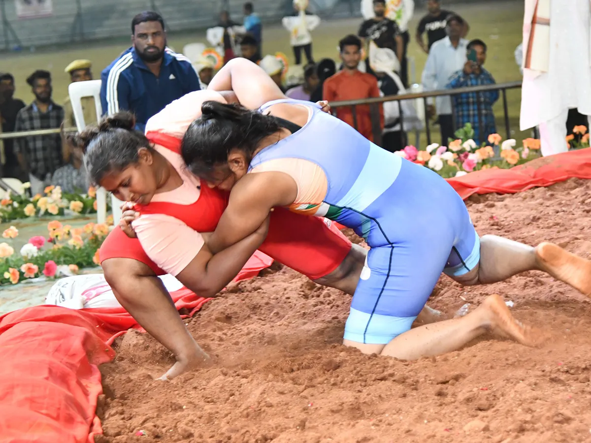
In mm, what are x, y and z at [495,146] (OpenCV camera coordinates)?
(2040, -760, 14766)

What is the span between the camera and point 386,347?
18.0 ft

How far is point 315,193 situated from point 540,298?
1583 mm

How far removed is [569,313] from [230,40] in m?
10.8

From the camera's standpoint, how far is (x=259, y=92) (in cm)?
575

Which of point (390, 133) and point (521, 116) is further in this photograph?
point (390, 133)

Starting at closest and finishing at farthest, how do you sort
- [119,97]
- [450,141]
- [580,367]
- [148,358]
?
[580,367]
[148,358]
[119,97]
[450,141]

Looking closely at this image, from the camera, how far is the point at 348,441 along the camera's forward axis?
4.17m

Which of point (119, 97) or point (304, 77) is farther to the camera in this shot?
point (304, 77)

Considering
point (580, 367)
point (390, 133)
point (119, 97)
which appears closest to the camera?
point (580, 367)

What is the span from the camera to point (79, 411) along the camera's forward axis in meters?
5.03

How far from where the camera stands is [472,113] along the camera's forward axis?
14.5 meters

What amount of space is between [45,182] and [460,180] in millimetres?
7531

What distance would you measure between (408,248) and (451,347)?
40 cm

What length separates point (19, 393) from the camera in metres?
4.95

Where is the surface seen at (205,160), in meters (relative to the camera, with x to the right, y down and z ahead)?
(-0.32, -0.21, 5.08)

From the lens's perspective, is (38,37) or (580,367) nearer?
(580,367)

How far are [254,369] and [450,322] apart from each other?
32.0 inches

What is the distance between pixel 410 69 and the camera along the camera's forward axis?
52.0ft

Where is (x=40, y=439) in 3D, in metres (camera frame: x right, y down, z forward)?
(-0.78, 0.67, 4.45)

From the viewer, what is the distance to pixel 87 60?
16.4 metres

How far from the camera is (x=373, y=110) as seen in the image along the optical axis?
14328 millimetres

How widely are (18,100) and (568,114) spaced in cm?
632
